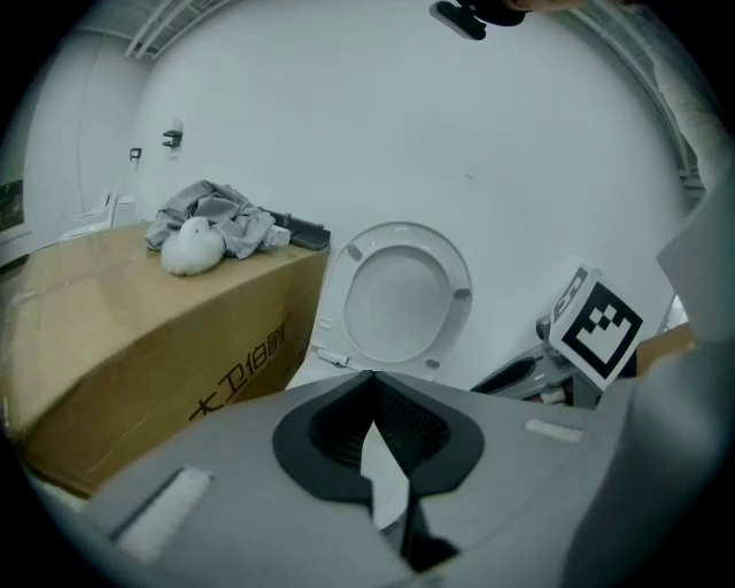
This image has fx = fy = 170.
The spot at pixel x=284, y=152 and the spot at pixel x=387, y=319: which of them is farther from the lens?
Answer: the spot at pixel x=284, y=152
In terms of distance from the camera, does the spot at pixel x=357, y=314 exceed the spot at pixel x=356, y=379? Reply YES or NO.
Answer: YES
I need the actual distance from the spot at pixel x=356, y=379 to the spot at pixel x=400, y=270, not the on-screen one. (in inches)
Answer: 12.5 in
The spot at pixel x=400, y=270 nearer to the lens than the spot at pixel x=340, y=369? Reply YES or NO.
Answer: YES
Camera distance of the spot at pixel x=339, y=278 in inches?
Answer: 15.6 in
